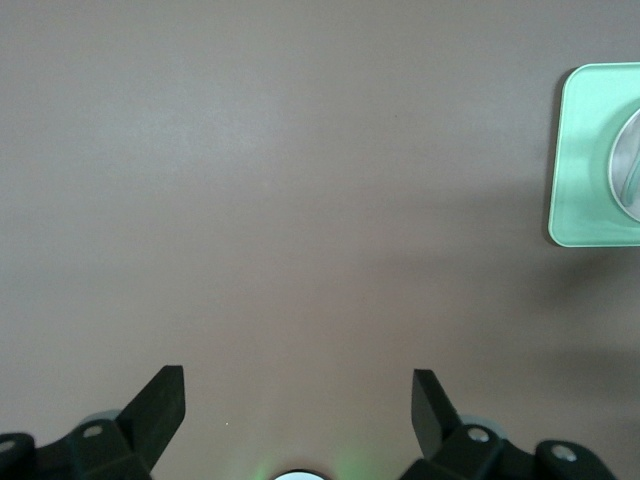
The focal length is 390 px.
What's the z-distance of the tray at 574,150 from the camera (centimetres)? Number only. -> 57.7
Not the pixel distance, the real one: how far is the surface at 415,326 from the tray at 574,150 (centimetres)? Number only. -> 36.2
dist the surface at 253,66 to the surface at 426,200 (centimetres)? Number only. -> 32.7
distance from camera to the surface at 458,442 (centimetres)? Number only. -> 10.2
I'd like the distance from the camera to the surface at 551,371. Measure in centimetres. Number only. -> 65.3
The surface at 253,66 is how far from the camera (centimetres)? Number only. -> 56.6
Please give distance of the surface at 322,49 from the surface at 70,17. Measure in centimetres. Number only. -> 36.8
